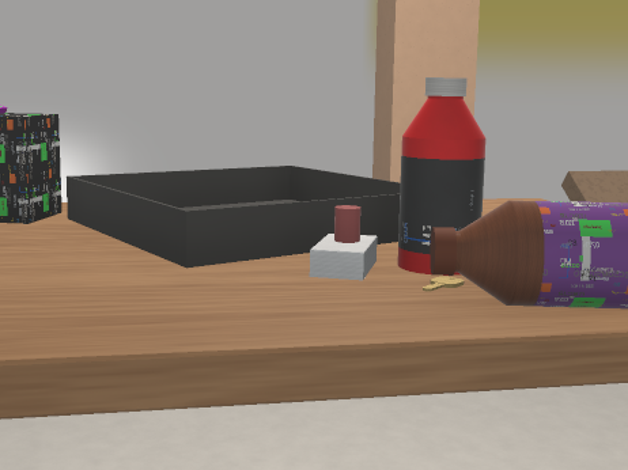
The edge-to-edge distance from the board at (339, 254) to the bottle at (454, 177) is 1.7 cm.
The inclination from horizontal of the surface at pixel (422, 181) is 90 deg.
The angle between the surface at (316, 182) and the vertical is 0 deg.
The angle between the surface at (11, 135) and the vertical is 0 deg.
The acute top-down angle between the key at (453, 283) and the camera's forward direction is 40 deg.
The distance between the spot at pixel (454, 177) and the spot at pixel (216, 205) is 37.7 cm.
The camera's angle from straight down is 80 deg.
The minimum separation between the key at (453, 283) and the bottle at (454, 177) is 1.5 cm.
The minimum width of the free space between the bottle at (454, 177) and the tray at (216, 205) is 6.1 cm.
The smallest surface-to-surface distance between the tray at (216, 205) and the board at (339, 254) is 2.4 cm.
